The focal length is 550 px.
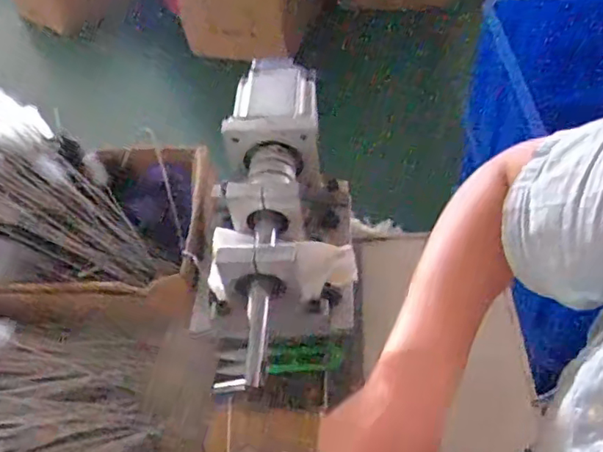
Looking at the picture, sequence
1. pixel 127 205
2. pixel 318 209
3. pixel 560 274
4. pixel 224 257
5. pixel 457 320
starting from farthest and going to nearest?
pixel 127 205, pixel 318 209, pixel 224 257, pixel 457 320, pixel 560 274

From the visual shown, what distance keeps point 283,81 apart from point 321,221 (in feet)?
0.502

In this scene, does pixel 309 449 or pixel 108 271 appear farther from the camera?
pixel 108 271

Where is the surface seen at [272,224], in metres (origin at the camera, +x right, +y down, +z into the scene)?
(-0.026, -0.001, 0.494)

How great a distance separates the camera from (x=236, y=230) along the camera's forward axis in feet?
1.625

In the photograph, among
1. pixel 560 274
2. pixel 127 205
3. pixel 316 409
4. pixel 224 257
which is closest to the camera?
pixel 560 274

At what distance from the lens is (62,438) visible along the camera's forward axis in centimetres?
46.0

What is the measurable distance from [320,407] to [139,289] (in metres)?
0.200

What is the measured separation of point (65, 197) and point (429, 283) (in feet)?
1.365

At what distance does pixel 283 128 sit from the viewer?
1.681 feet

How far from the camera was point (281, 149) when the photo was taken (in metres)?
0.521

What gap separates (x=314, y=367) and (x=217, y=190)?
0.209 meters

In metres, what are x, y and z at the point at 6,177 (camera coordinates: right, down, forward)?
(-0.308, -0.050, 0.597)

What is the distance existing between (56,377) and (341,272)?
0.874 ft

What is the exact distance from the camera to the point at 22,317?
21.01 inches

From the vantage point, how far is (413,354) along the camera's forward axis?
0.357m

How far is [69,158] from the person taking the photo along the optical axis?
0.617 metres

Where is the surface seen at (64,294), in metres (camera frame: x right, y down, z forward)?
(-0.220, 0.064, 0.528)

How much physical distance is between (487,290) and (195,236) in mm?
330

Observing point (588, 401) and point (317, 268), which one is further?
point (317, 268)

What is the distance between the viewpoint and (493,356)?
68.6 cm

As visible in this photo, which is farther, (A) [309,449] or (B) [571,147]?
(A) [309,449]

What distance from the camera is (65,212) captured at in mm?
606
